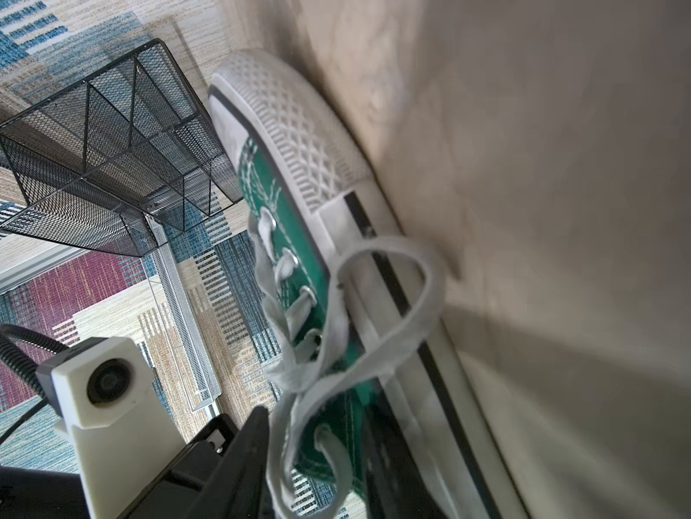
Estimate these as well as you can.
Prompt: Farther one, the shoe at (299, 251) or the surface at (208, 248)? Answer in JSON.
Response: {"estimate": "surface at (208, 248)"}

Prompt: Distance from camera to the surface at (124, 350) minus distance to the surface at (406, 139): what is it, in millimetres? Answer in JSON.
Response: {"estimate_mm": 74}

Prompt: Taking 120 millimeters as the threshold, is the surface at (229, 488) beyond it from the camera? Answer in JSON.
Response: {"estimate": false}

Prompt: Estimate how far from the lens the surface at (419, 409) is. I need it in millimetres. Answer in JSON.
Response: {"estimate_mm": 88}

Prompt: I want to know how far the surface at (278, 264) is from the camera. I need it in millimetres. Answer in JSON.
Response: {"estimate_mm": 122}

